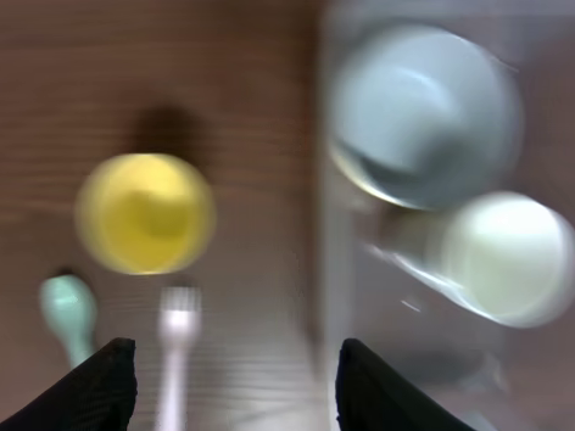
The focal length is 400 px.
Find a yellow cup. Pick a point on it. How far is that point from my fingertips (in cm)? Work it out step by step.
Where the fingertips would meet: pixel (225, 359), depth ~ 9.5 cm
Yellow cup: pixel (144, 208), depth ~ 26.9 cm
Ahead = object depth - fingertip depth = 26.9 - 9.5 = 17.4 cm
Right of the fingertips ~ -5.7 cm
Down from the fingertips ~ -4.1 cm
Total distance = sqrt(ahead**2 + right**2 + down**2) = sqrt(17.4**2 + (-5.7)**2 + (-4.1)**2) = 18.8 cm
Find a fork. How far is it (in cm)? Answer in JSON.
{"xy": [179, 309], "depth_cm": 34.1}
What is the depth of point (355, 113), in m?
0.308
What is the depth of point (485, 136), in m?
0.313
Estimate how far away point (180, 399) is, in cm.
34.4
